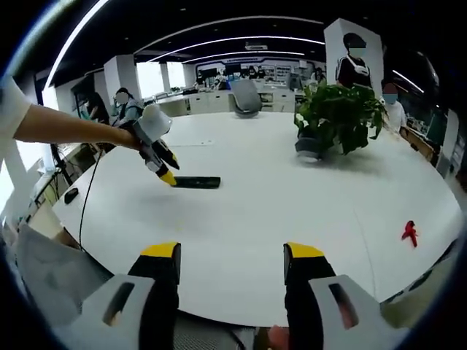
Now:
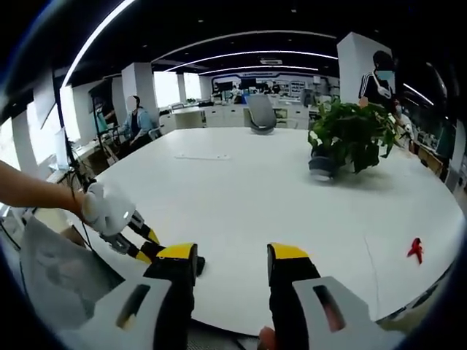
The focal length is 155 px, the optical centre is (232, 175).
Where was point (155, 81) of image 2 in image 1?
[138, 72]
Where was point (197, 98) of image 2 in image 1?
[181, 87]
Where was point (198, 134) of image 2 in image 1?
[182, 122]
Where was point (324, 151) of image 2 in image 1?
[311, 132]
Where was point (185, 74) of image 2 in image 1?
[169, 64]
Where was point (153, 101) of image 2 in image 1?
[137, 93]
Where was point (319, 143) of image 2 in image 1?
[306, 124]
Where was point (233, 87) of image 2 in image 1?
[218, 73]
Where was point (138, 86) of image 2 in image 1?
[121, 79]
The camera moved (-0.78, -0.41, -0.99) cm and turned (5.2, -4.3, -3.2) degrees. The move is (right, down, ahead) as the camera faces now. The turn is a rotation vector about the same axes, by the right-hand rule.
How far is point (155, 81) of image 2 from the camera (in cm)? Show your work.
In image 1: (138, 72)
Lens distortion: too large to triangulate
Depth by eye ~ 380.5 cm
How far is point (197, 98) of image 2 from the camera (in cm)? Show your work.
In image 1: (181, 87)
Lens distortion: too large to triangulate
Depth by eye ~ 498.2 cm
